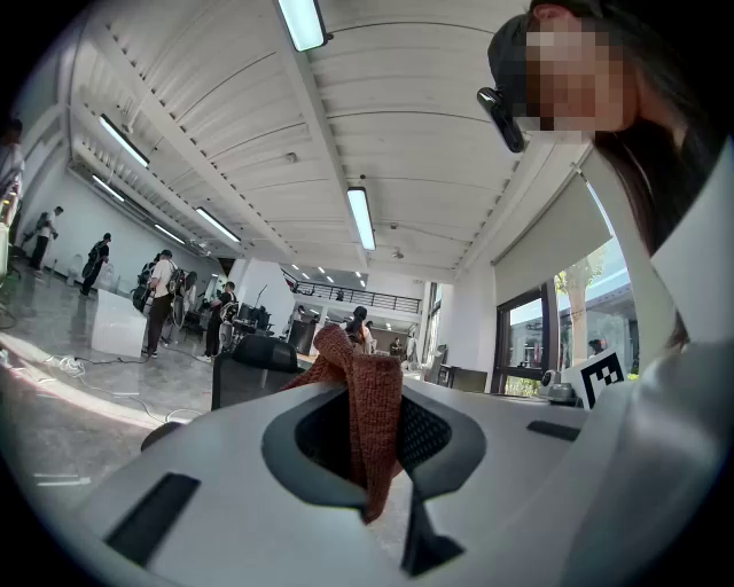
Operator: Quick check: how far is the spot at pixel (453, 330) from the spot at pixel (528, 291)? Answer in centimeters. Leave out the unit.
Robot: 200.5
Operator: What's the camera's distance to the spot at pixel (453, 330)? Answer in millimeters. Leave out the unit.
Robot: 3390
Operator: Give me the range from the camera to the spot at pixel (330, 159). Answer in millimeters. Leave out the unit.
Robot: 1493
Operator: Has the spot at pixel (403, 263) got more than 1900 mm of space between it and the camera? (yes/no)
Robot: yes
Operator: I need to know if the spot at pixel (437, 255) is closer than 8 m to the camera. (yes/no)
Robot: yes
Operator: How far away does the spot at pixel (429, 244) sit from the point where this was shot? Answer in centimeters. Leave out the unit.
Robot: 294.8
